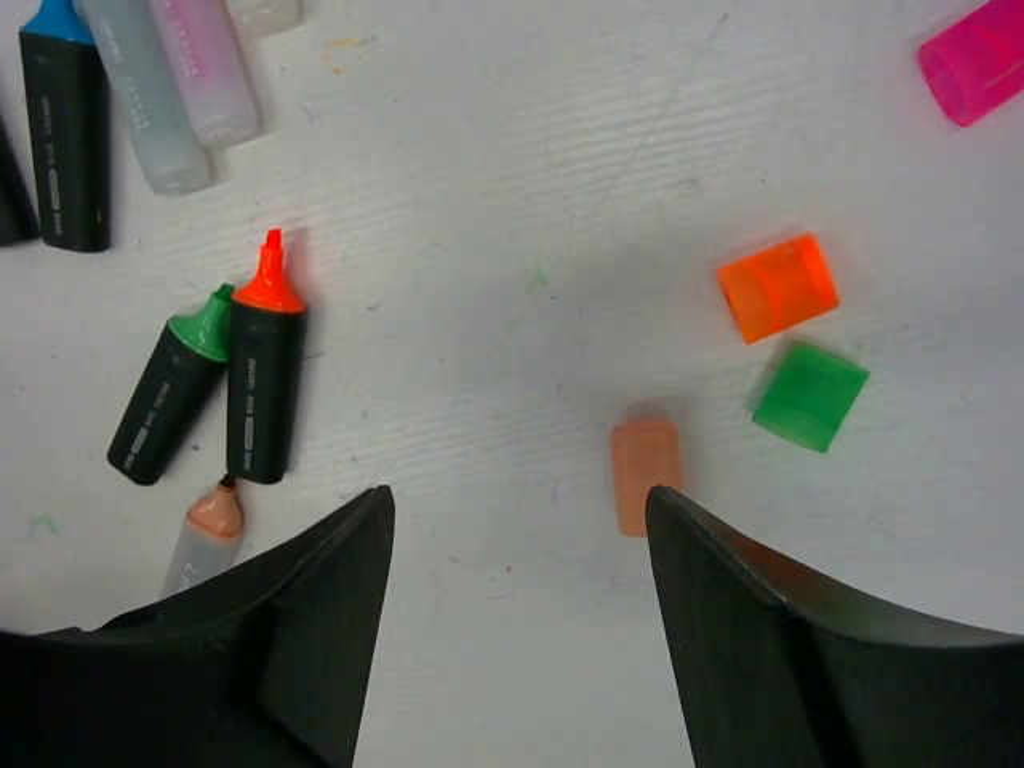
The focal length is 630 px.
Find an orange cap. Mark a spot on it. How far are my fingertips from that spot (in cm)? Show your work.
Where the fingertips would meet: pixel (518, 469), depth ≈ 14.9 cm
Orange cap: pixel (780, 287), depth ≈ 19.6 cm
Ahead = object depth − fingertip depth = 19.6 − 14.9 = 4.7 cm
Right of the fingertips ≈ 8.1 cm
Down from the fingertips ≈ -5.1 cm
Distance = √(ahead² + right² + down²) = √(4.7² + 8.1² + (-5.1)²) = 10.7 cm
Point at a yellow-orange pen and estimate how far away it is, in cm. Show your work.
Position in the image: (215, 520)
Edge pixels: (181, 531), (235, 550)
Apparent span = √((235 − 181)² + (550 − 531)²) = 57 px
True span ≈ 2.3 cm
Distance = focal length × true span ÷ apparent span = 630 × 2.3 ÷ 57 = 25.4 cm
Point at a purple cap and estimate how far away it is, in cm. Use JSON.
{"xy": [972, 64], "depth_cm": 17.1}
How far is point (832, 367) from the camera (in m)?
0.200
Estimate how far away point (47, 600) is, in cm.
30.3
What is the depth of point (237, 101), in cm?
21.3
